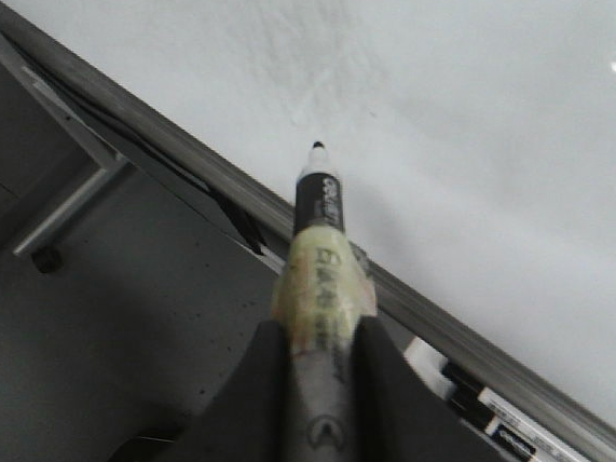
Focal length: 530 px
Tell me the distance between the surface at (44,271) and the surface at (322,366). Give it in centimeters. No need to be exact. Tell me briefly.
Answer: About 136 cm.
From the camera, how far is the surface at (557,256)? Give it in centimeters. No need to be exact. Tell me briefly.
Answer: Approximately 21 cm.
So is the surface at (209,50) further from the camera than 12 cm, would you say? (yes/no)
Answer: Yes.
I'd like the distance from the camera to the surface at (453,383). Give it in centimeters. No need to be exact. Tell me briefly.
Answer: The camera is 39 cm from the surface at (453,383).
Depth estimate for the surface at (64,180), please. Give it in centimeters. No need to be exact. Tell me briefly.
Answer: Close to 137 cm.
